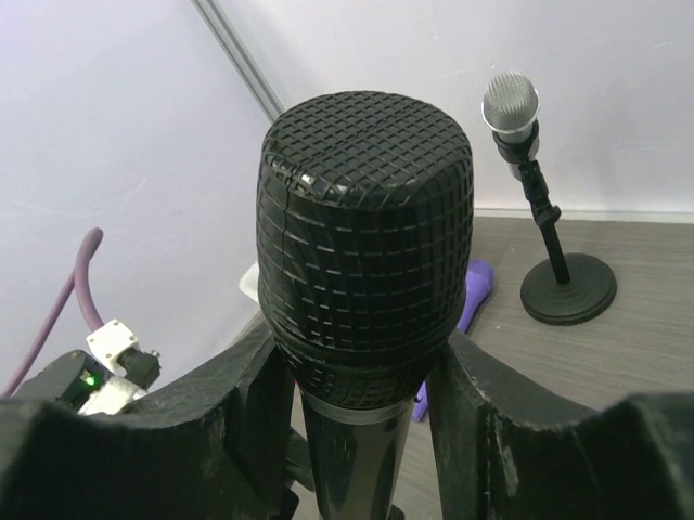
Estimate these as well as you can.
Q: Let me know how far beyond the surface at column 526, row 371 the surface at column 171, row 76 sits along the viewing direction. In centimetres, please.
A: 30
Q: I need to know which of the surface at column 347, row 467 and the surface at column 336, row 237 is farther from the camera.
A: surface at column 347, row 467
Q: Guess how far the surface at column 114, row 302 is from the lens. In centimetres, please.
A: 81
